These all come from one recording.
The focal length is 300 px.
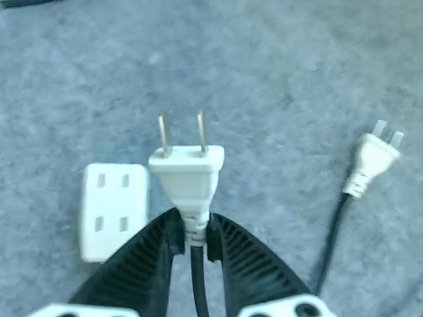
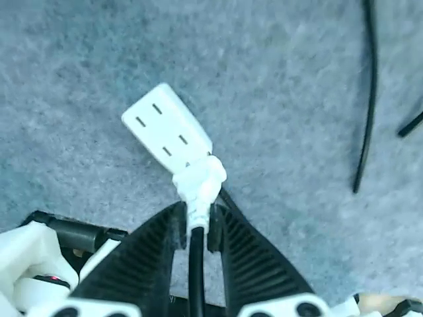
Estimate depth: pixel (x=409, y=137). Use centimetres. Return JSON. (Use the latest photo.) {"value_cm": 17.3}
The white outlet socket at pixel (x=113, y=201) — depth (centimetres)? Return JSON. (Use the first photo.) {"value_cm": 14.8}
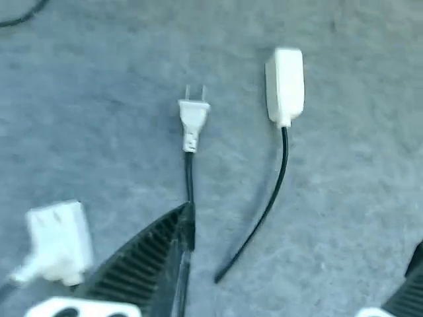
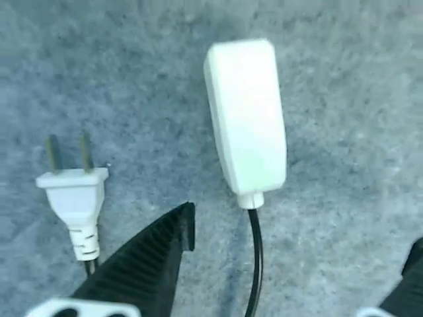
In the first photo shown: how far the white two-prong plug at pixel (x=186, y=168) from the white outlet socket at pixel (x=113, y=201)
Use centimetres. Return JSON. {"value_cm": 6.6}
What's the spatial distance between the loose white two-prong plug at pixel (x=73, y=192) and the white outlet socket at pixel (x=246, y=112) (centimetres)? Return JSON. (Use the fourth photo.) {"value_cm": 7.6}
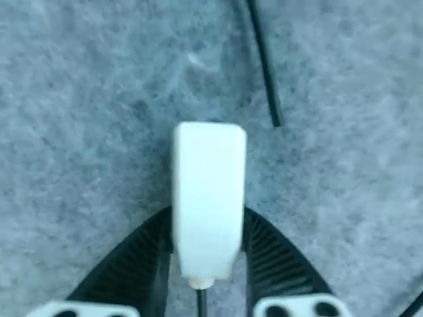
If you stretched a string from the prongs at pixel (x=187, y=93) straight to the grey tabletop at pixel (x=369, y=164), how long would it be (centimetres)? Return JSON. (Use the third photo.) {"value_cm": 15.3}
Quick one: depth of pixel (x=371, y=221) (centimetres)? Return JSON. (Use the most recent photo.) {"value_cm": 11.8}
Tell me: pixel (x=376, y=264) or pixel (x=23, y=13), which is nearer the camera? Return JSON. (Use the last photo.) {"value": "pixel (x=23, y=13)"}
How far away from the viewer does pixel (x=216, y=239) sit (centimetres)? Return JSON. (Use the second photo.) {"value_cm": 11.5}
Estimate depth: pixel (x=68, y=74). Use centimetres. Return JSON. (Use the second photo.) {"value_cm": 17.4}
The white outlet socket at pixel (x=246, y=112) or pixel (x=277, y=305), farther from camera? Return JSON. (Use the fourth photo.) {"value": "pixel (x=277, y=305)"}
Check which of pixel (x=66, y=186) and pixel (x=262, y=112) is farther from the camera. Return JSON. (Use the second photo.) {"value": "pixel (x=66, y=186)"}
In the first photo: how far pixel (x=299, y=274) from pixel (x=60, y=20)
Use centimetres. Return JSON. {"value_cm": 21.3}
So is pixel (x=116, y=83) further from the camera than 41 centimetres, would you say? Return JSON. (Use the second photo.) {"value": false}
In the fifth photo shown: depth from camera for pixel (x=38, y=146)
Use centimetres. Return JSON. {"value_cm": 10.9}
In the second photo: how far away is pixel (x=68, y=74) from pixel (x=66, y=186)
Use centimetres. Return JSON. {"value_cm": 7.3}
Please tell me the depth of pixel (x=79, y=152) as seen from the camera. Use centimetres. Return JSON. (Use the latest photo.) {"value_cm": 11.0}
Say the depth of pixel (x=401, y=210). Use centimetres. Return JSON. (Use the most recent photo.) {"value_cm": 11.8}
